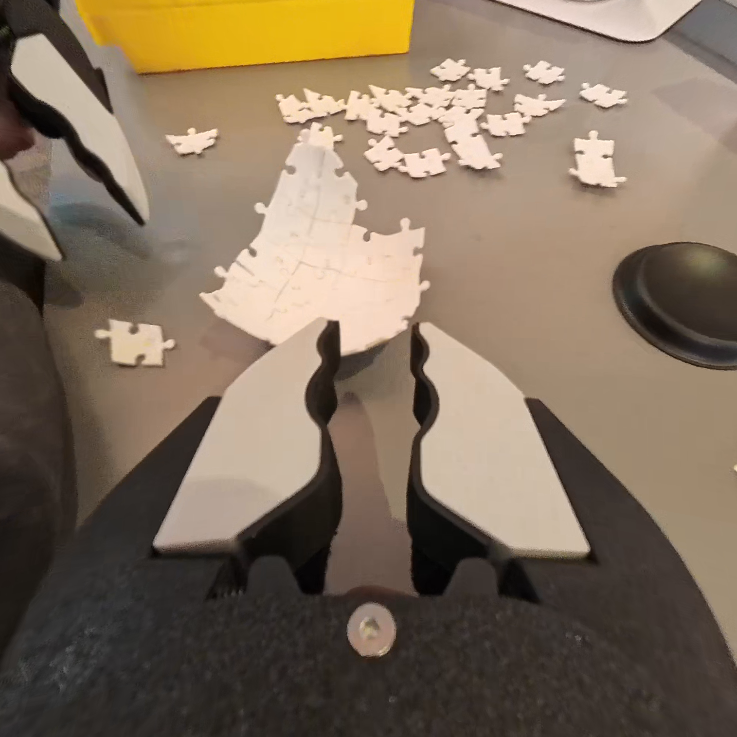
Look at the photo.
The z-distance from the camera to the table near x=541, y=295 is 0.235 m.
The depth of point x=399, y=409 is 0.204 m.
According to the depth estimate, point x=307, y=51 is 0.368 m from the camera.
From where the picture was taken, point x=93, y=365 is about 0.223 m away.
